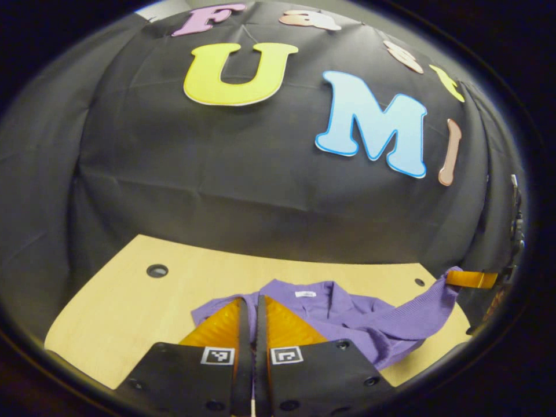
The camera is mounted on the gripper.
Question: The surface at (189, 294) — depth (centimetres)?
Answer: The surface at (189, 294) appears at a camera distance of 32.8 cm.

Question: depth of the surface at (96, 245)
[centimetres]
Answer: The camera sees the surface at (96, 245) at a depth of 55.8 cm.

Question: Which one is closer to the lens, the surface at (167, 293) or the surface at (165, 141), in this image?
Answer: In the depth comparison of the surface at (167, 293) and the surface at (165, 141), the closer one is the surface at (167, 293).

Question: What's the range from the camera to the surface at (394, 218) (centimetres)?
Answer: From the lens, the surface at (394, 218) is about 54.5 cm away.

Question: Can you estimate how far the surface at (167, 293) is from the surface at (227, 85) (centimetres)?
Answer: The straight-line distance between the surface at (227, 85) and the surface at (167, 293) is 60.0 cm.

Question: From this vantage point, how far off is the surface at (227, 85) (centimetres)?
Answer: The distance from the camera to the surface at (227, 85) is 37.8 cm.

